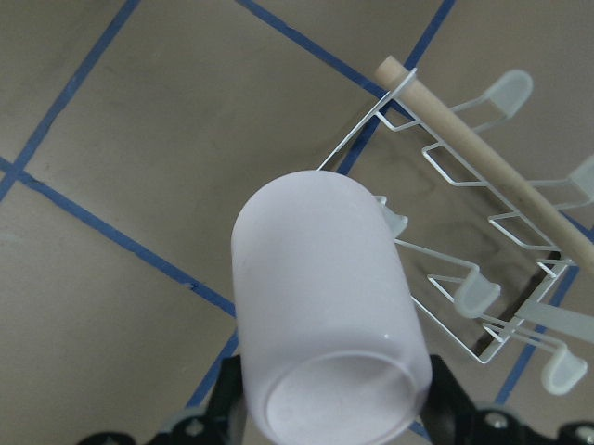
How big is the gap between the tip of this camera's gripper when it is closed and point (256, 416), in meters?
0.039

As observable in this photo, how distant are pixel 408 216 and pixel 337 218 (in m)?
0.261

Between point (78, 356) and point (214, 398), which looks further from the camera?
point (78, 356)

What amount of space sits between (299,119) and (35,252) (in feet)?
0.853

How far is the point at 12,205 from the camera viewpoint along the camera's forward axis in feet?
1.228

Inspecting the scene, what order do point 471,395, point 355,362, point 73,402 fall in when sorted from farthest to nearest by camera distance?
point 471,395 → point 73,402 → point 355,362

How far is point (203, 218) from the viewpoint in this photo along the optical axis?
15.19 inches

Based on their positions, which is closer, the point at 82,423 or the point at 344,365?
the point at 344,365

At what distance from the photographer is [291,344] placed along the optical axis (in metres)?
0.123

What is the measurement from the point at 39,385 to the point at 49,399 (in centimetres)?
1.5

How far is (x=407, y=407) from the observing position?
5.18 inches

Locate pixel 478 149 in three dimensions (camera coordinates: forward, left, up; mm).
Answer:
(224, -93, 38)

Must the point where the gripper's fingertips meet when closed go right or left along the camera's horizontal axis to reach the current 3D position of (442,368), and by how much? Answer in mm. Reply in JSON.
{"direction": "right", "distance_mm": 35}

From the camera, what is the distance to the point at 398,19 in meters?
0.402

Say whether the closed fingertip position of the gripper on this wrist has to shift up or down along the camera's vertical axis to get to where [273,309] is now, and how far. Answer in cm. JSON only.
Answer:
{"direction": "up", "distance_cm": 3.1}

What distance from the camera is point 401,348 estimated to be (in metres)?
0.123

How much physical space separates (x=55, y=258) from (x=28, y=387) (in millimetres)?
115

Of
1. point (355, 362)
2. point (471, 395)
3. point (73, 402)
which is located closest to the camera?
point (355, 362)

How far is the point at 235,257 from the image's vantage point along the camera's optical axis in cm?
16.7

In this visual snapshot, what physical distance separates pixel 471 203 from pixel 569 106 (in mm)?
137

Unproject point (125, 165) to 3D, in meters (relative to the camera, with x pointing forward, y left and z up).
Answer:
(0.382, 0.153, 0.051)

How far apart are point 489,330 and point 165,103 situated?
36.0 centimetres

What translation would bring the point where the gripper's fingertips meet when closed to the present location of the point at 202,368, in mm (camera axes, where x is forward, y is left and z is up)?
(223, 97, -72)

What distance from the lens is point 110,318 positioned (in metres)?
0.378

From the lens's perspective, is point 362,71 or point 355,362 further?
point 362,71

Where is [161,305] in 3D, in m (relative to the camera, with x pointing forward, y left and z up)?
(0.382, 0.122, -0.073)

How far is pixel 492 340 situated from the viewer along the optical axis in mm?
402
